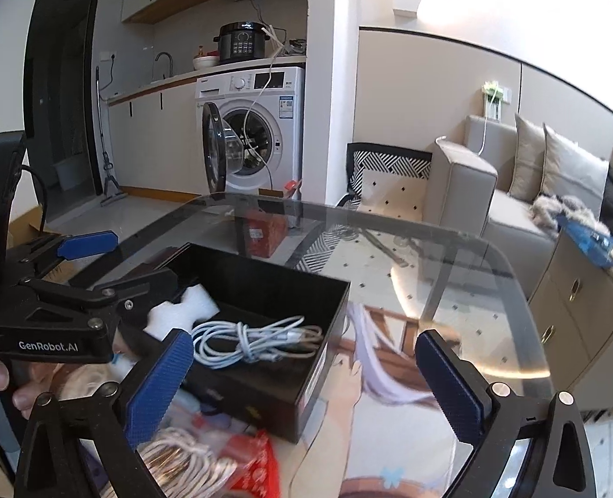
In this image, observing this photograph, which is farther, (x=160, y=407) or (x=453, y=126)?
(x=453, y=126)

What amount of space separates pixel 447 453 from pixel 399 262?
34.7 cm

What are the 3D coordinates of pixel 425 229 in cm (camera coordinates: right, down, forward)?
(23.6, -3.9, 50.0)

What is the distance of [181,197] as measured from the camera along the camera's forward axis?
1.77 metres

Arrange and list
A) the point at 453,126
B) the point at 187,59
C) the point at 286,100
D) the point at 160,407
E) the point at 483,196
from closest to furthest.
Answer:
1. the point at 160,407
2. the point at 483,196
3. the point at 286,100
4. the point at 453,126
5. the point at 187,59

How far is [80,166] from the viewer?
1.84 m

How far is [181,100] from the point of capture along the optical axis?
137.3cm

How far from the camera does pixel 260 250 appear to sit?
42.3 cm

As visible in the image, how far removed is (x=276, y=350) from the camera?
8.43 inches

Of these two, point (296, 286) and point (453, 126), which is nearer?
point (296, 286)

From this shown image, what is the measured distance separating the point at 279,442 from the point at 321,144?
1206 mm

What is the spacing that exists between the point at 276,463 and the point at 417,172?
168.8 centimetres

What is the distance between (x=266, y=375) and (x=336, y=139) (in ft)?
4.12

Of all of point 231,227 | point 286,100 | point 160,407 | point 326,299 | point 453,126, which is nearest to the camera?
point 160,407

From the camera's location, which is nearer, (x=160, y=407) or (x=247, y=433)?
(x=160, y=407)

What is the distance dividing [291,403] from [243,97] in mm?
1333

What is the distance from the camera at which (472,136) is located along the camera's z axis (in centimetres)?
119.5

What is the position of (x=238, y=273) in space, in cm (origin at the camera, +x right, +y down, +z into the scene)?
(-6.6, 2.3, 25.6)

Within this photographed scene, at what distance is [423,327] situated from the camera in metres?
0.27

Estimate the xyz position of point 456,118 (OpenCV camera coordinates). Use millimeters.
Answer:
(884, -775, 1285)

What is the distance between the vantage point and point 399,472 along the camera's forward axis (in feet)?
0.45

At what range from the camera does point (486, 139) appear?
3.795 feet

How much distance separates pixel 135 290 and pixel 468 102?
5.716 ft
